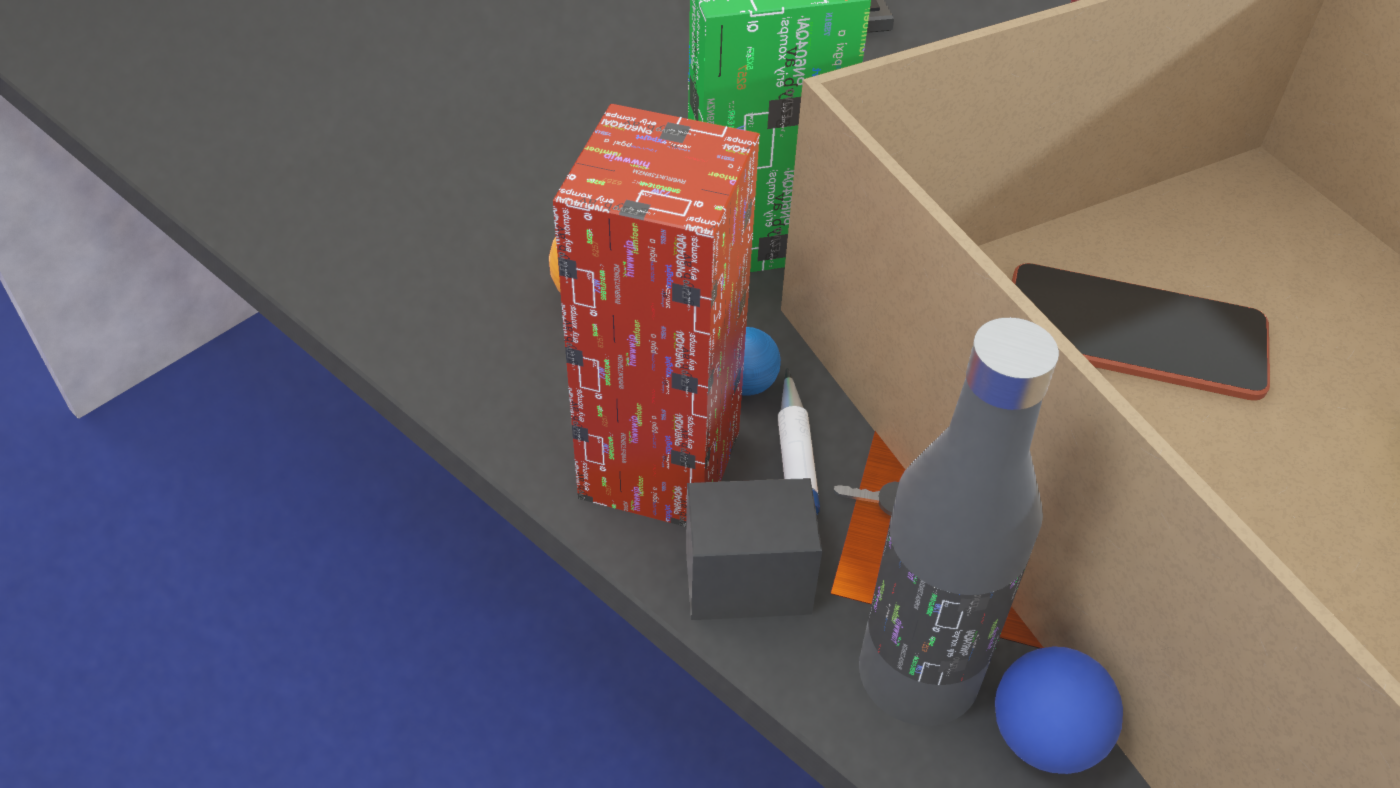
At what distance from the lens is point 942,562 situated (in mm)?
509

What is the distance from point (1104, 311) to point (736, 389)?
0.846ft

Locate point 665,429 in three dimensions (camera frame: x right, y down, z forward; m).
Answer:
(-0.017, 0.018, 0.625)

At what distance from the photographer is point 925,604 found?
1.752ft

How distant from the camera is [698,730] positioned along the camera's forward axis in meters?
1.256

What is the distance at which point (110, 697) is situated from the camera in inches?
49.88

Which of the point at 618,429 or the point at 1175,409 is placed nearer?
the point at 618,429

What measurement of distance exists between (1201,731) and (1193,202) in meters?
0.448

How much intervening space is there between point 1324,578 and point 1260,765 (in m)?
0.193

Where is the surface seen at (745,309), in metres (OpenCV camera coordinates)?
(0.023, -0.043, 0.646)

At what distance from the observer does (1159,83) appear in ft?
2.634

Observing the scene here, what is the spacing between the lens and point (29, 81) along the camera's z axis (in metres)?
0.938

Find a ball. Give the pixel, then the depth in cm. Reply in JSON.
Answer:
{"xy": [1059, 710], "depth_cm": 55.5}

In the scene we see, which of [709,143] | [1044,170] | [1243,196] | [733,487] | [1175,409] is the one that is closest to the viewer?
[709,143]

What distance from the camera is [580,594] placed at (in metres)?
1.359

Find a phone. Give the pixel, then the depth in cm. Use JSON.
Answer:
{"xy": [1155, 331], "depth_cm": 77.2}

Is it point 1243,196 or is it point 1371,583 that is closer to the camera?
point 1371,583

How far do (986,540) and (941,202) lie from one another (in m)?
0.337

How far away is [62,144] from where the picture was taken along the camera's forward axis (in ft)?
3.039
